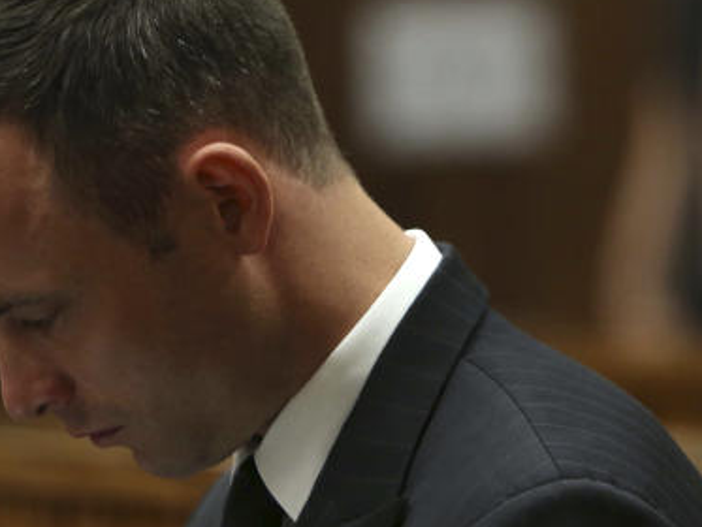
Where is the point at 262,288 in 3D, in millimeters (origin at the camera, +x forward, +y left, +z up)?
(2262, 42, -12)

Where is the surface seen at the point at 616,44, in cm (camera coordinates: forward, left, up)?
(996, -56, 46)

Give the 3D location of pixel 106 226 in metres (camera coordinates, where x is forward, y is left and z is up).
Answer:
(2.21, 0.11, 0.02)

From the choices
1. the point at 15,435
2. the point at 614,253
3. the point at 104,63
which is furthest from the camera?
the point at 614,253

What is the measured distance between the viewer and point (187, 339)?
2258mm

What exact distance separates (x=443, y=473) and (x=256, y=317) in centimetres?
16

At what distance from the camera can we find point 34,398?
7.54ft

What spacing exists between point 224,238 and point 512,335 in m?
0.19

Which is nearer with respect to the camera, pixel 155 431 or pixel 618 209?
pixel 155 431

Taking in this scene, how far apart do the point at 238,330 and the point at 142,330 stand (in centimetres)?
5

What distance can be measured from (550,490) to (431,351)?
0.25 metres

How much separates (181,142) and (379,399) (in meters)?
0.16

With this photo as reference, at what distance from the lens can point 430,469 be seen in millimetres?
2183

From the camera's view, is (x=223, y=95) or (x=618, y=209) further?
(x=618, y=209)

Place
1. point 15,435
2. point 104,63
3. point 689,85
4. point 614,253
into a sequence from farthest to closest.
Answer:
point 614,253 > point 689,85 > point 15,435 > point 104,63

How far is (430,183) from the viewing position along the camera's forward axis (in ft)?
32.4

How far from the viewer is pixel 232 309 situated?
2257mm

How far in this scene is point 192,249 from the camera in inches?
87.7

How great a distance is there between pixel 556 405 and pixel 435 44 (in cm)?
770

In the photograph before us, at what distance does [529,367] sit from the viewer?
89.2 inches

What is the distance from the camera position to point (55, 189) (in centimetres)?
220

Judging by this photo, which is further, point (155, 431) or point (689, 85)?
point (689, 85)

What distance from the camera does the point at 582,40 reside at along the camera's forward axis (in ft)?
32.6
